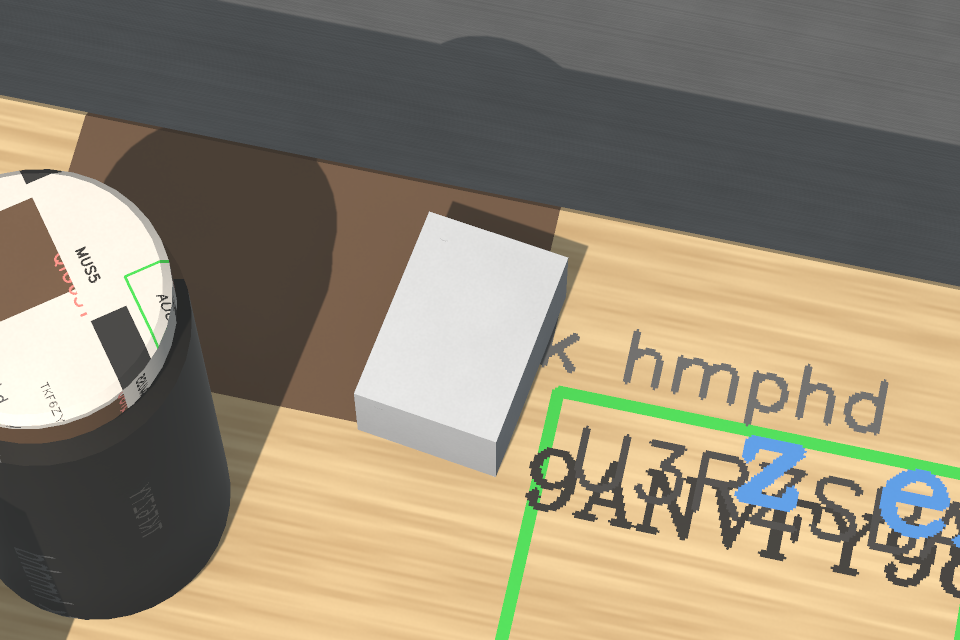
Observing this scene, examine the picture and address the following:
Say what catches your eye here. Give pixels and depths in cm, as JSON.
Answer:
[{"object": "block", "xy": [461, 343], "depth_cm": 80.7}]

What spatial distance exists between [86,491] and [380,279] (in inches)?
6.16

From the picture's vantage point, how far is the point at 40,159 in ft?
2.815

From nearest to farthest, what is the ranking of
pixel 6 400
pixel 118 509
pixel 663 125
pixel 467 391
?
pixel 6 400 < pixel 118 509 < pixel 467 391 < pixel 663 125

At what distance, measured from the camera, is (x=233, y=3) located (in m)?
1.329

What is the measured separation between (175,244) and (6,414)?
0.179 meters

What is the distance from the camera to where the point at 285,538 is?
0.813 m

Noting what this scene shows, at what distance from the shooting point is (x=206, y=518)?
782mm

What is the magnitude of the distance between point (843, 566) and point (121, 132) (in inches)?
9.39

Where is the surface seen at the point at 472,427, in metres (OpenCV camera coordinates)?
(-0.002, 0.028, 0.797)

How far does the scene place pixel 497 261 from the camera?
0.816m

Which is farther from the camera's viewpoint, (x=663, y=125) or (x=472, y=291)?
(x=663, y=125)

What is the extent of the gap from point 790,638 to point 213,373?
0.174 m

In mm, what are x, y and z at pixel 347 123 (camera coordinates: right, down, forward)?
(-62, -92, 1413)

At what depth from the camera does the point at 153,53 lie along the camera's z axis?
139.1cm

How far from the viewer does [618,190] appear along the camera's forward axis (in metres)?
1.414

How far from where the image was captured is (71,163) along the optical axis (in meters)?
0.858

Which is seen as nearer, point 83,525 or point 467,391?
point 83,525
